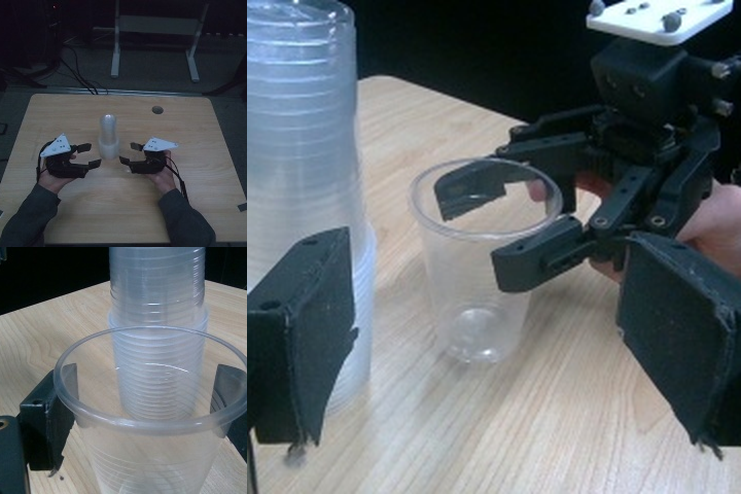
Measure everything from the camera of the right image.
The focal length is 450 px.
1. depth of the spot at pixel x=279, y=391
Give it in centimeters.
~6.7 cm
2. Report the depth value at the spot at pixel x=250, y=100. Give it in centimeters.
~12.8 cm
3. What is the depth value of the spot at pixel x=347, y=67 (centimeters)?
~14.3 cm
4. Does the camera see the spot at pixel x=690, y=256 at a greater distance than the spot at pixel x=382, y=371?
no
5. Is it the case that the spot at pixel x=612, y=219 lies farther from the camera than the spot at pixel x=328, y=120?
yes
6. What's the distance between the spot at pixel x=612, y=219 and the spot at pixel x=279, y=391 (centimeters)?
~15.6 cm
